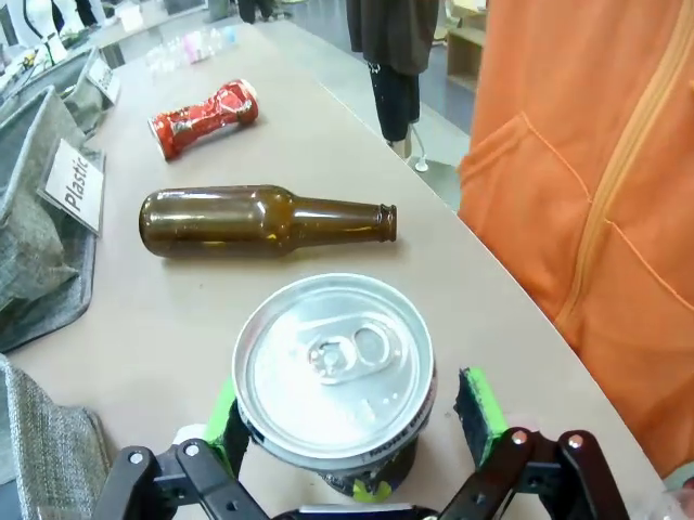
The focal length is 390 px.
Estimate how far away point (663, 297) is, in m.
0.154
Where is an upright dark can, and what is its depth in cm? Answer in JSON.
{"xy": [334, 363], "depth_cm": 10.3}
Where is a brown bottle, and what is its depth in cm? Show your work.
Location: (261, 222)
Opposite edges: (267, 185), (267, 257)
Size in the image = 257 − 185 = 72 px
True size ≈ 5.1 cm
Depth = focal length × true size ÷ size in the image = 390 × 5.1 ÷ 72 = 27.6 cm
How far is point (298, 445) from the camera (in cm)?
9.2
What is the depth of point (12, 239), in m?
0.205
